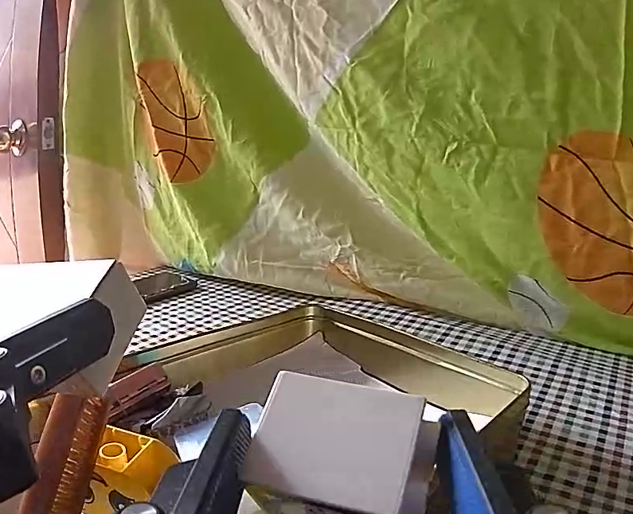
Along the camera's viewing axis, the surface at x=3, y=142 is 68.9 centimetres out.
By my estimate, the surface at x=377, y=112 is 45.9 centimetres from the camera.
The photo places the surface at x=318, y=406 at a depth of 11.1 centimetres.
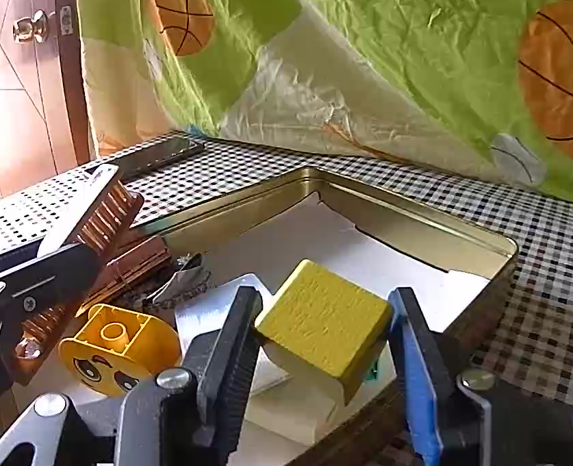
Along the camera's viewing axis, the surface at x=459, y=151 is 41.7 centimetres out.
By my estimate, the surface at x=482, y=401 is 7.0 centimetres from the camera.
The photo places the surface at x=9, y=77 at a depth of 79.3 centimetres.
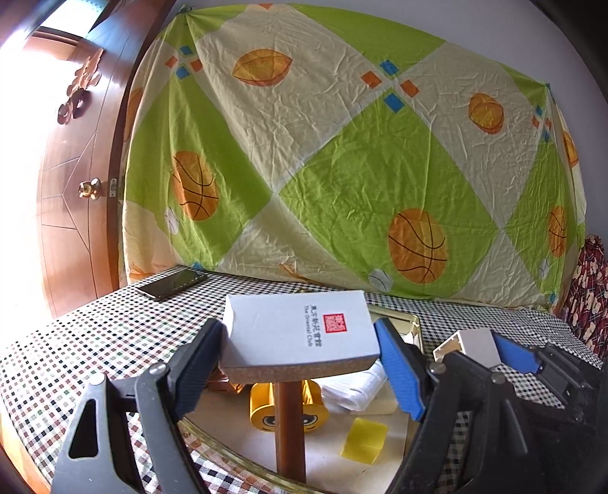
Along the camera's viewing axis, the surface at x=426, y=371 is 7.0 centimetres out.
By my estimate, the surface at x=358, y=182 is 43.1 centimetres from the camera.
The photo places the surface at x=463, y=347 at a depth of 11.1 centimetres.
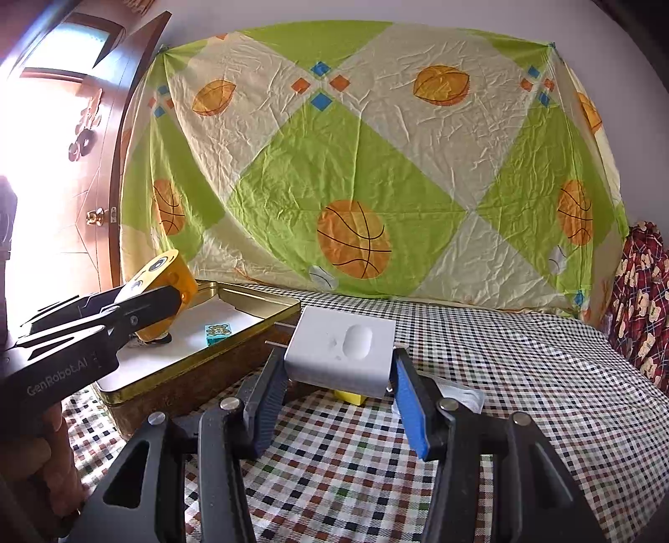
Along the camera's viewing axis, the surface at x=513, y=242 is 44.5 centimetres out.
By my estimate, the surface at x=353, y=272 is 52.7 centimetres from the camera.
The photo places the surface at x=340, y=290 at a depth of 56.3 centimetres.
